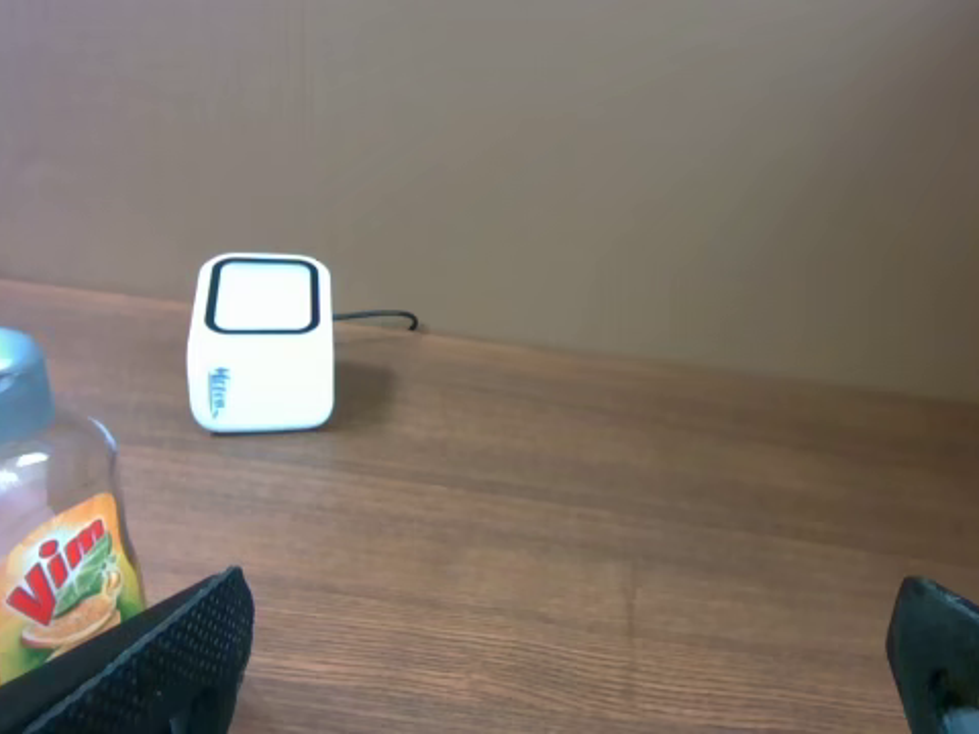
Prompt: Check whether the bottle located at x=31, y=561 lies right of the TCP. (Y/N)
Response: N

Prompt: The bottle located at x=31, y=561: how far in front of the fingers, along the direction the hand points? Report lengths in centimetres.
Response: Approximately 8.3 centimetres.

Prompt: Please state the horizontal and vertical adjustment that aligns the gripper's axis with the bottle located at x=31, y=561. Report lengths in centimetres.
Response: Left by 16.4 centimetres / down by 6.5 centimetres.

